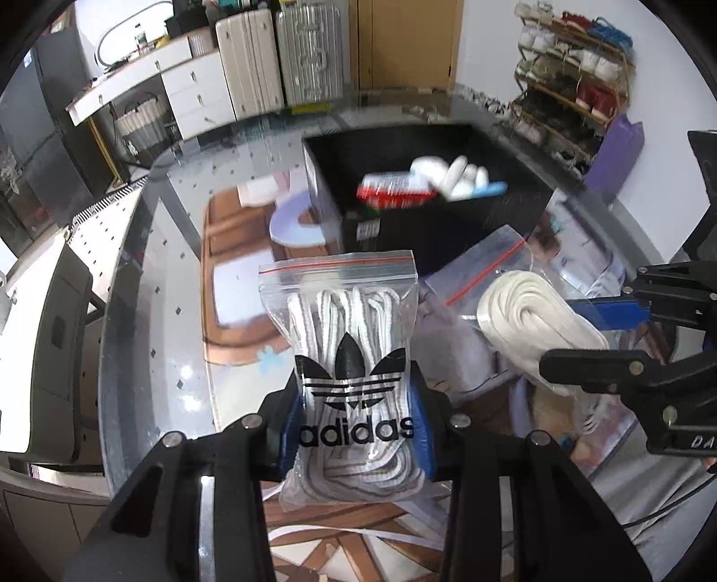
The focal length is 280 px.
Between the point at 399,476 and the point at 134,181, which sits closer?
the point at 399,476

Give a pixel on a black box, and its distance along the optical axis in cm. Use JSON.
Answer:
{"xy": [448, 233], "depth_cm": 16.6}

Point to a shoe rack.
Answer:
[569, 81]

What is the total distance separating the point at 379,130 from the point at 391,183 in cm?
5.4

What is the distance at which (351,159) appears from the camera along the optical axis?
21.6 centimetres

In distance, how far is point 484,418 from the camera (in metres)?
0.15

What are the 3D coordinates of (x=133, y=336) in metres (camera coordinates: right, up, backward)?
(-0.193, -0.034, -0.179)

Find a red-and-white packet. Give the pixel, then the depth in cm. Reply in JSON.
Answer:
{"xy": [397, 188], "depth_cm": 19.8}

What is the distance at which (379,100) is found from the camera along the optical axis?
1.565 feet

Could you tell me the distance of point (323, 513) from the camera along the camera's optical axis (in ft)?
0.39

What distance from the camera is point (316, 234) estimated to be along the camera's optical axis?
0.746 ft

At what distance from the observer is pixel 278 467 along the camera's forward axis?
0.205 ft

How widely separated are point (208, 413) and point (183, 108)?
5.372ft

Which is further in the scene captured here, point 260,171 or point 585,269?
point 260,171

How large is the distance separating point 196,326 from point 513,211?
9.83 inches

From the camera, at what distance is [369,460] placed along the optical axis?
0.276 feet

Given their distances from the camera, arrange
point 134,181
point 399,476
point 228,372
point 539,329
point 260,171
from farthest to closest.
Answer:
1. point 134,181
2. point 260,171
3. point 228,372
4. point 539,329
5. point 399,476

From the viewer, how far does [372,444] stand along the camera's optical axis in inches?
3.43

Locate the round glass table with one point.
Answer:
[148,314]

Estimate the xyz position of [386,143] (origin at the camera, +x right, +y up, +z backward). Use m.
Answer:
(0.027, 0.135, -0.213)

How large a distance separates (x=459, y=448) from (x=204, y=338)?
178mm
